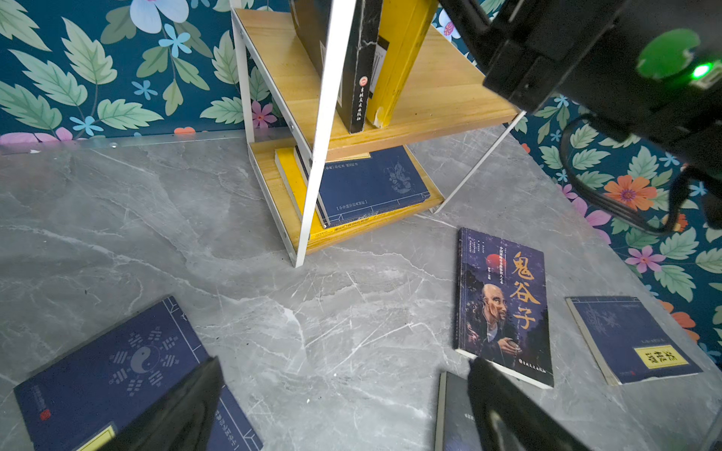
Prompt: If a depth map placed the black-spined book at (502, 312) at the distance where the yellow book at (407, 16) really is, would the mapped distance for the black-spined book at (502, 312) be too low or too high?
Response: too low

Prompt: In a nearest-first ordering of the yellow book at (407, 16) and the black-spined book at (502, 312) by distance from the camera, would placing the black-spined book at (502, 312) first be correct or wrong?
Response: wrong

